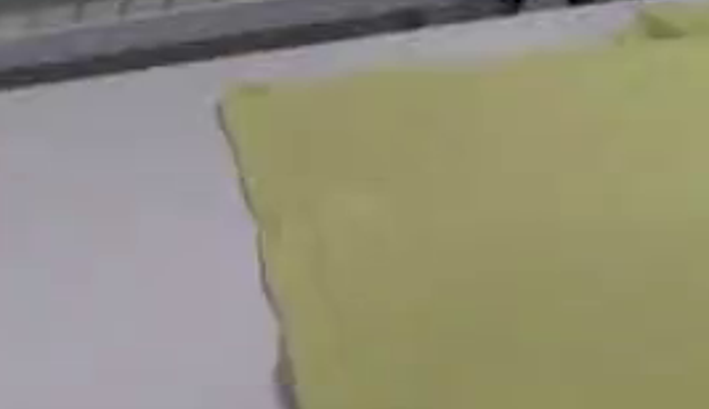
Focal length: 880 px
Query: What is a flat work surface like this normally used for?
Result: It is normally used for laying things out to work on, such as folding or sorting.
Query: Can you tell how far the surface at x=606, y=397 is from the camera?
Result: 27.4 cm
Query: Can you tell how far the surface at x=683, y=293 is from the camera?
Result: 32.5 cm
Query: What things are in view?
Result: A yellow-green piece of fabric, a pale flat surface under it, and a greyish strip along the top are in view.
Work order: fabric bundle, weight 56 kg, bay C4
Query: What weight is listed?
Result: The listed weight is 56 kg.
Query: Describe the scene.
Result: A plain yellow-green piece of fabric lies spread on a pale, whitish surface. Its left edge is slightly wavy, and there is a small fold near the top right. A blurry grey and dark strip runs beyond the surface at the top.
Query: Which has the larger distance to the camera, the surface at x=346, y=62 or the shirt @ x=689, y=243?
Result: the surface at x=346, y=62
